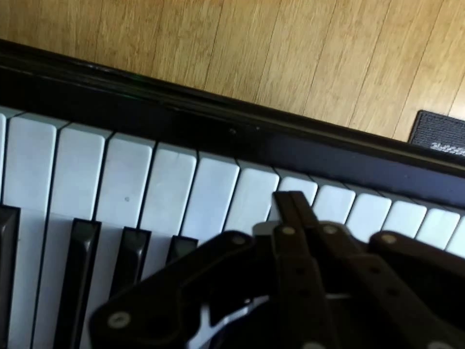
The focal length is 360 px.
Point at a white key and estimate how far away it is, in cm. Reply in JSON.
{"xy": [217, 167], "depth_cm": 18.9}
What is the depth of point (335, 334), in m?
0.073
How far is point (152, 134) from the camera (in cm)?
20.1
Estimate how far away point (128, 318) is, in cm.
8.6
